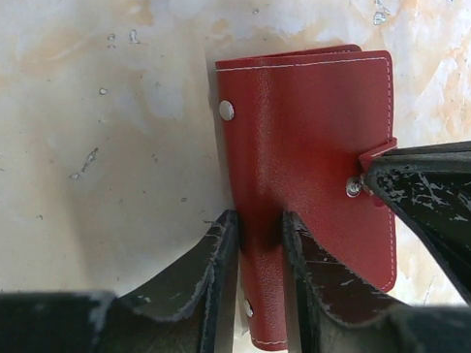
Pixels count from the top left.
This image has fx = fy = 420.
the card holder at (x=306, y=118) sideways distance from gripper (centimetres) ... 1.7 to the right
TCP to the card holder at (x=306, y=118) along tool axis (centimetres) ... 2.5
